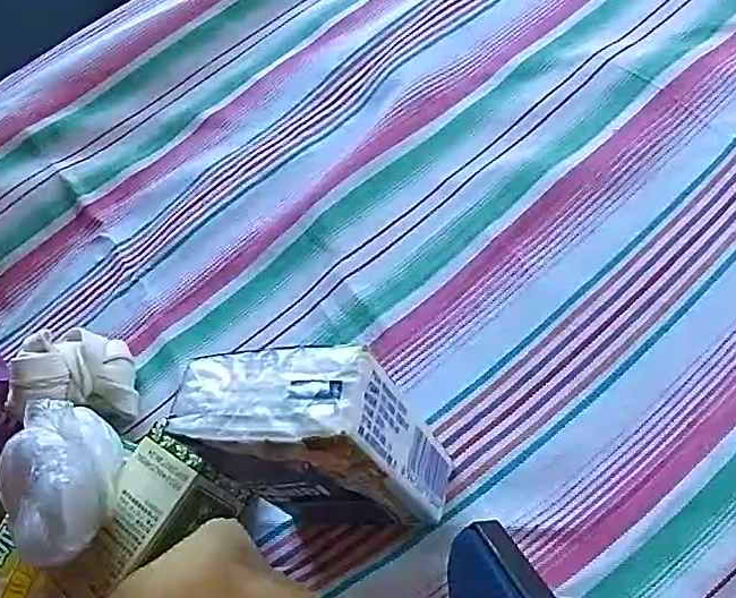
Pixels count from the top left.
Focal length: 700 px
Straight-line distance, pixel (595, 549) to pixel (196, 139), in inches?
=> 11.1
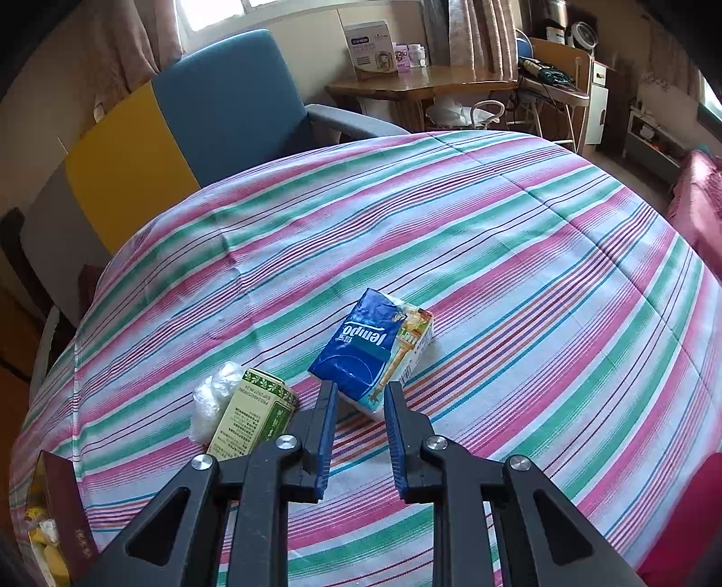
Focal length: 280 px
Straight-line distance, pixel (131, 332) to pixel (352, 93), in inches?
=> 34.4
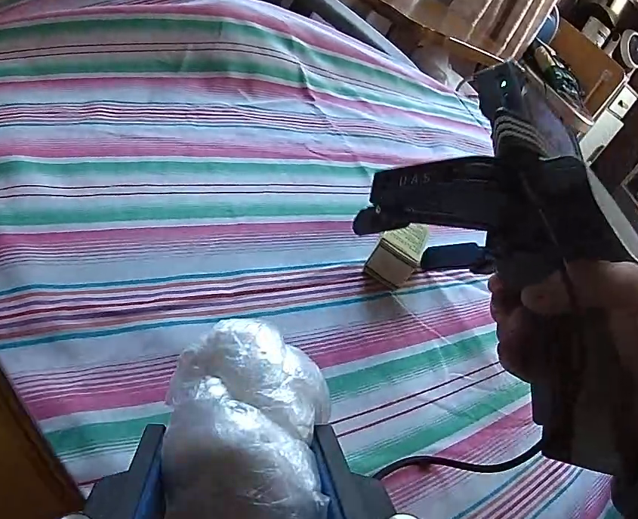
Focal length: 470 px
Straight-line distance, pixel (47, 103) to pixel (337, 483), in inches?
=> 13.4
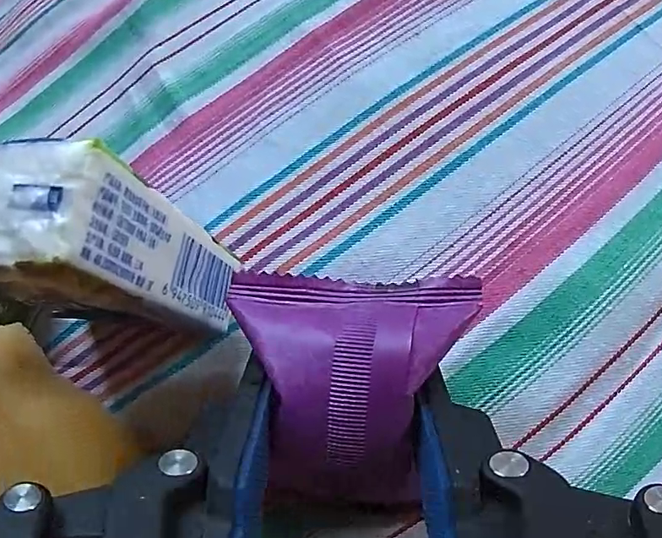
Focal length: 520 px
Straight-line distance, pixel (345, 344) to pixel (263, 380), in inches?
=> 0.8
